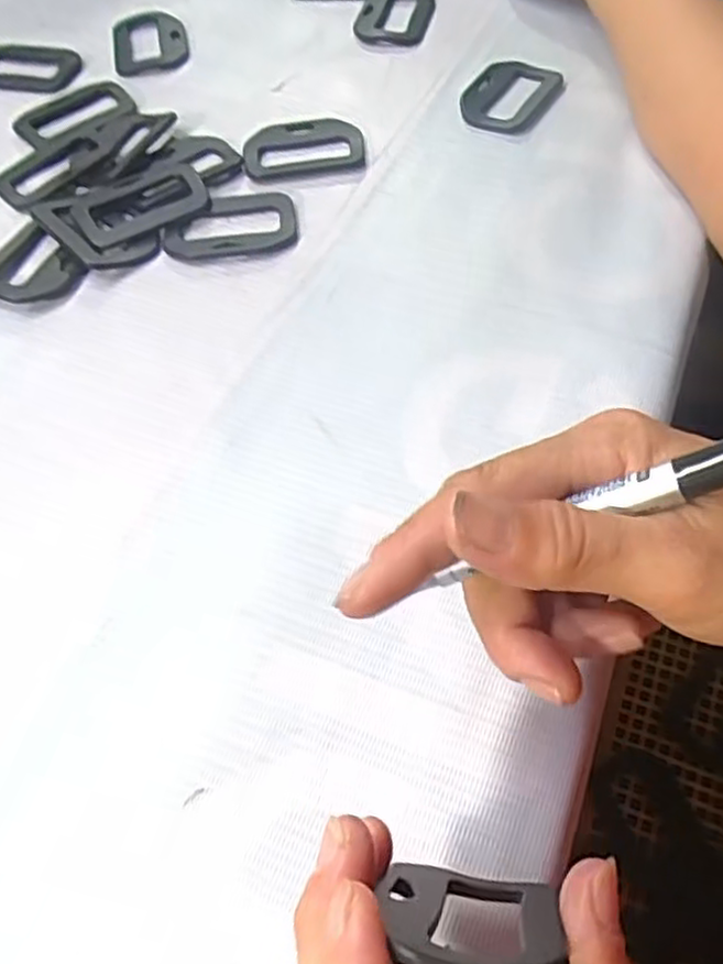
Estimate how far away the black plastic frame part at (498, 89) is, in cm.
41.2
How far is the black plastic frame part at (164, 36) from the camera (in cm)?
44.9
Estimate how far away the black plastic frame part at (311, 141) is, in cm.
39.1
